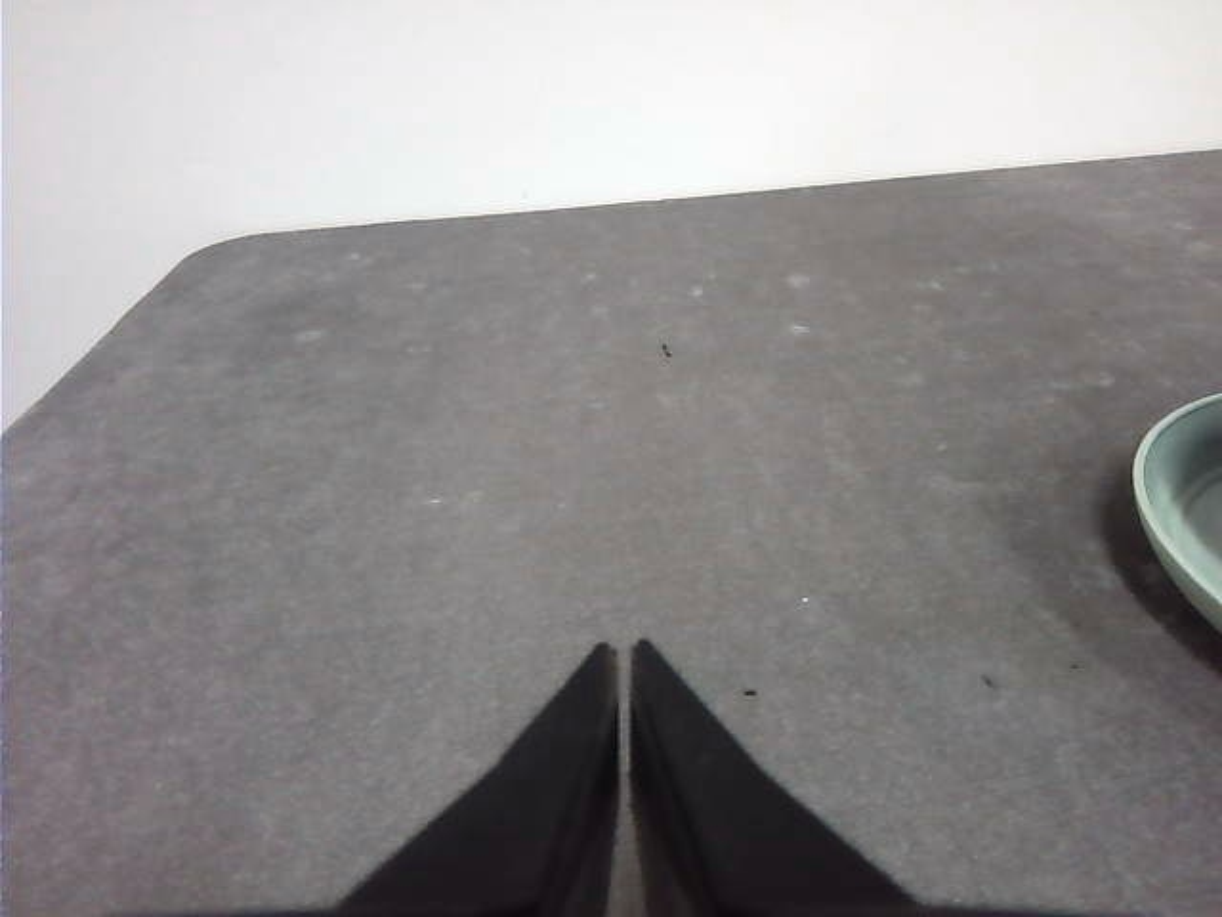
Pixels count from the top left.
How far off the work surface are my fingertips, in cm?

approximately 11.7 cm

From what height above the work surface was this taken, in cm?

approximately 20.9 cm

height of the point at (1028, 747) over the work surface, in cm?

approximately 0.0 cm

